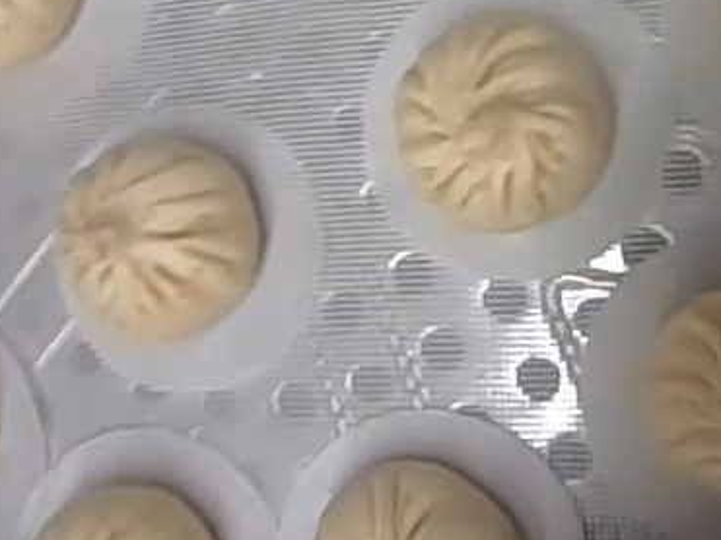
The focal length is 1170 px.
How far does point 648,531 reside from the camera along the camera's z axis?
0.370m

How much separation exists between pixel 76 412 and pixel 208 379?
5.1 cm

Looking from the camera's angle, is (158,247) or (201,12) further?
(201,12)

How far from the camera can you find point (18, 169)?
427 mm

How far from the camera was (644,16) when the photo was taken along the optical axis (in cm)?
36.6

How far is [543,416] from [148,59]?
185 millimetres

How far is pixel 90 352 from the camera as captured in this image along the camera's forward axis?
41.6cm

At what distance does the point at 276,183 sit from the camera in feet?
1.299

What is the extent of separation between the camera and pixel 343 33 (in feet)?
1.309

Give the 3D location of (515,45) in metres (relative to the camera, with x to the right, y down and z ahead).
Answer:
(0.045, -0.066, 0.341)

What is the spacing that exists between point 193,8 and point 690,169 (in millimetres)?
178

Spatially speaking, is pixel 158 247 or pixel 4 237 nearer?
pixel 158 247

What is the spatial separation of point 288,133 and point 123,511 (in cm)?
13.6

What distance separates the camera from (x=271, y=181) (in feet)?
1.300

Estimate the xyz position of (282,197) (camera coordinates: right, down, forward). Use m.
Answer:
(-0.027, -0.025, 0.396)

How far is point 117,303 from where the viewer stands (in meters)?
0.368

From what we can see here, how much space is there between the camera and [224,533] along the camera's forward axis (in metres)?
0.397

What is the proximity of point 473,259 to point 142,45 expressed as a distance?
0.141 m

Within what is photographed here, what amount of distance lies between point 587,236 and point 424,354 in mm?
65

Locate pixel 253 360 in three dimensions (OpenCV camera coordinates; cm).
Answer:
(-3.7, 3.1, 40.0)

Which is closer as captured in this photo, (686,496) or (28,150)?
(686,496)
